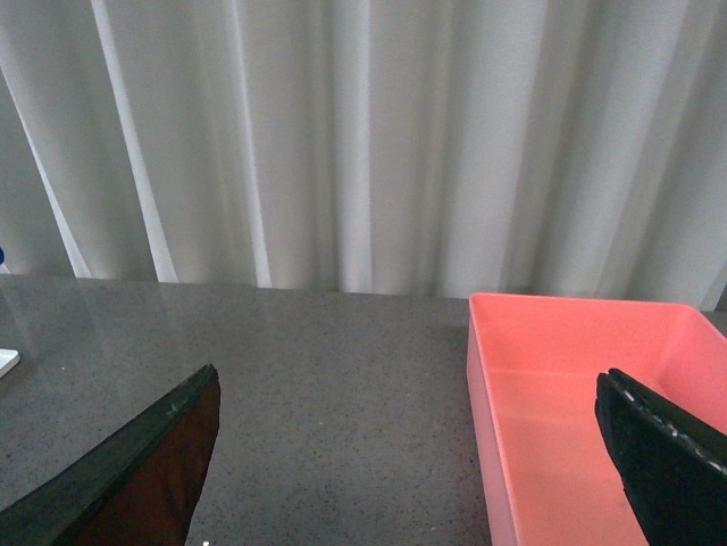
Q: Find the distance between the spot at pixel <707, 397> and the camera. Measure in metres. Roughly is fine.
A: Roughly 0.45 metres.
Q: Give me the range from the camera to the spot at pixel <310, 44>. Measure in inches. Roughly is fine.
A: I'd estimate 22 inches.
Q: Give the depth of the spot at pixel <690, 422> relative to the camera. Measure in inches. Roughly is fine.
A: Maybe 3 inches.
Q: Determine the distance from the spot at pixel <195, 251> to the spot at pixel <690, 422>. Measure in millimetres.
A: Estimated: 719 millimetres.
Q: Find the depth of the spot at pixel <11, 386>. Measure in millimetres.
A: Somewhere near 523 millimetres.
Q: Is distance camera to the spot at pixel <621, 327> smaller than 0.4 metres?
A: No
